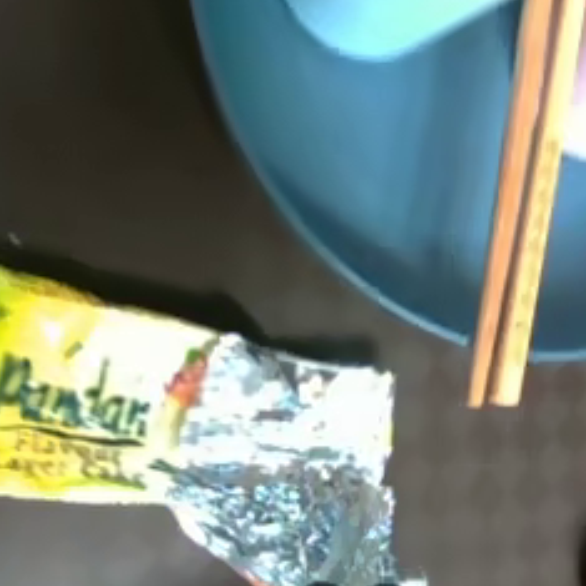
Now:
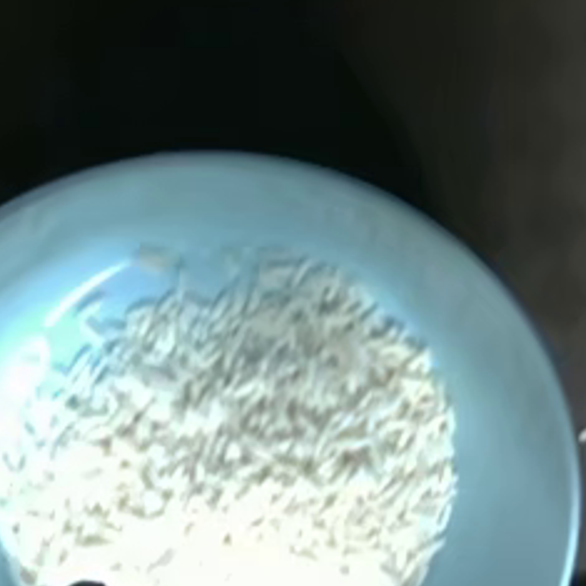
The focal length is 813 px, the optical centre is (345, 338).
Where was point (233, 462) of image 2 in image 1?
out of view
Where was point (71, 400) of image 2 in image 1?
out of view
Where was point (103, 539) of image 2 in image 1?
out of view
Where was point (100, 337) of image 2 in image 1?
out of view
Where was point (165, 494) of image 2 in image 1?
out of view
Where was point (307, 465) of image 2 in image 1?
out of view
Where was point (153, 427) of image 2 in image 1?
out of view
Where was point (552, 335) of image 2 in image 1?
out of view
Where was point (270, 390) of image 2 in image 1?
out of view
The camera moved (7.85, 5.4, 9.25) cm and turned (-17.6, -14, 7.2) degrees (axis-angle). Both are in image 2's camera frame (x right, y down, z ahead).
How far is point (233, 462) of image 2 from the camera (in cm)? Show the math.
Same point in image 1: out of view, so can't triangulate
Depth by eye ≈ 15.9 cm
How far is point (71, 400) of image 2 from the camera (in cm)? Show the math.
Same point in image 1: out of view, so can't triangulate
Depth by eye ≈ 15.9 cm
